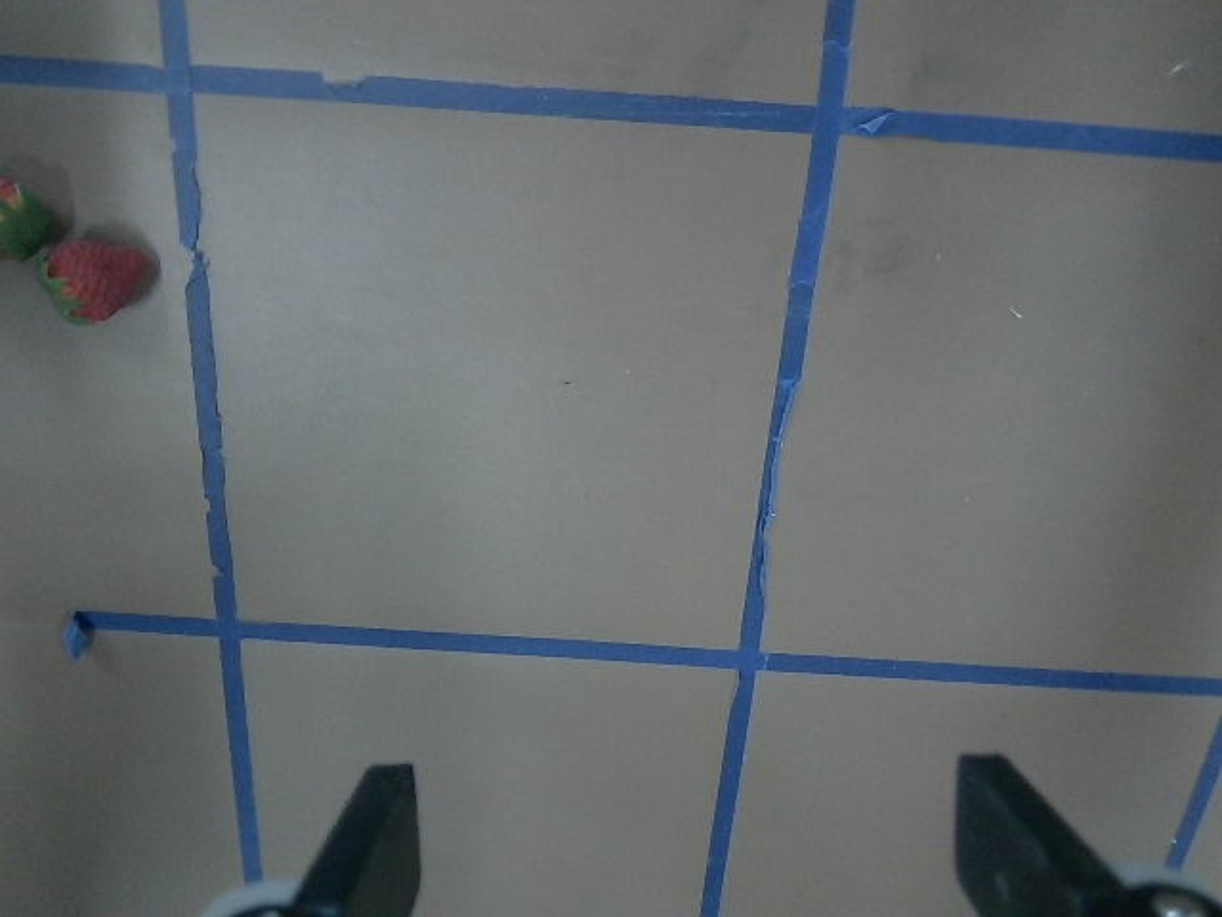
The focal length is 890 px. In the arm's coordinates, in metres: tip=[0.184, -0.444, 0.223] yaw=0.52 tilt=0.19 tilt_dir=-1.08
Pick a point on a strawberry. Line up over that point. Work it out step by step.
Strawberry: pixel (90, 277)
Spot straight below the gripper: (649, 441)
Error right in the image ≈ -0.212 m
Error up in the image ≈ 0.076 m
Image right, in the arm's axes = (cos(yaw), sin(yaw)) = (cos(0.52), sin(0.52)) = (0.868, 0.497)
Image up, in the arm's axes = (-sin(yaw), cos(yaw)) = (-0.497, 0.868)
Move = error right · image right + error up · image up = -0.212 · (0.868, 0.497) + 0.076 · (-0.497, 0.868) = (-0.222, -0.039) m
Target = tip + move = (0.184, -0.444) + (-0.222, -0.039) = (-0.038, -0.483) m
Length of the move = √((-0.222)² + (-0.039)²) = 0.225 m
Lined up already (within 0.02 m)? 0.225 ≥ 0.02, so no
